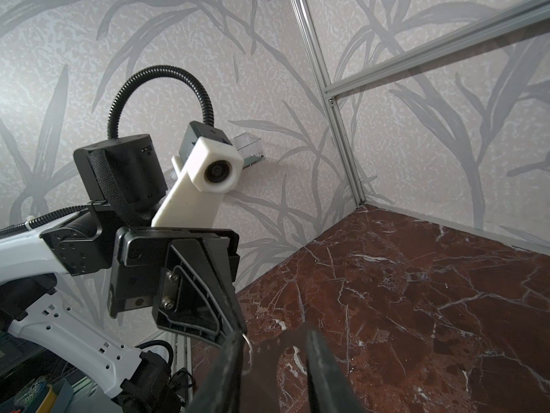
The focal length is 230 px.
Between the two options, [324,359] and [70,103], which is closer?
[324,359]

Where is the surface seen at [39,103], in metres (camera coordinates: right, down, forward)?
(-0.561, -0.230, 0.546)

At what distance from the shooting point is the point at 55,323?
1.207 feet

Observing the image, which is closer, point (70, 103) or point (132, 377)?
point (132, 377)

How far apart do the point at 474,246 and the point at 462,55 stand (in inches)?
14.32

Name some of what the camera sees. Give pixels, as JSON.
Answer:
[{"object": "small metal ring", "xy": [249, 343]}]

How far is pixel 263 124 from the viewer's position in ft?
2.458

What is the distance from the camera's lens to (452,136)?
52.4cm

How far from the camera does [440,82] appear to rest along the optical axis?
0.493 m

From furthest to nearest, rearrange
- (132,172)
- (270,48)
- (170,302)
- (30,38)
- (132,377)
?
1. (270,48)
2. (30,38)
3. (132,377)
4. (132,172)
5. (170,302)

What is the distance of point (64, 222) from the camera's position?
242 millimetres

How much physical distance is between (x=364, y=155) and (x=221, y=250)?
2.391 ft

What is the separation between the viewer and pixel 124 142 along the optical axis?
8.04 inches

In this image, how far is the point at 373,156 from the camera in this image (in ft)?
2.501

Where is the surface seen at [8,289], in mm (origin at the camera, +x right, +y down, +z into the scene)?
(-400, 117, 341)

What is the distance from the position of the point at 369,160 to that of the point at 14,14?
3.170 feet

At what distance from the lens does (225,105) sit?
69.7 centimetres

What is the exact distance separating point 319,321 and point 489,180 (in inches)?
18.23
